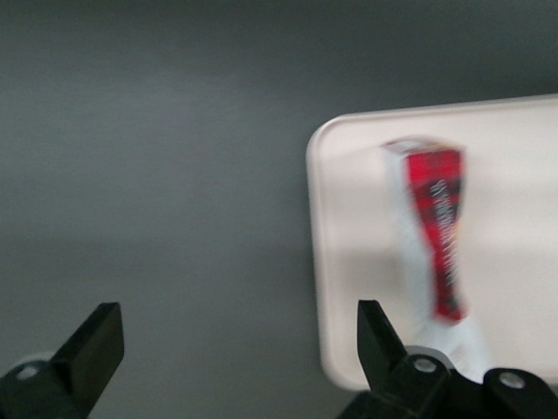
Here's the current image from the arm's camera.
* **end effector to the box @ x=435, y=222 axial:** 13.3 centimetres
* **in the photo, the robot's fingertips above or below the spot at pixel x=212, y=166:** below
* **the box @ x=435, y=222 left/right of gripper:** right
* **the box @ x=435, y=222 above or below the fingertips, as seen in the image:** above
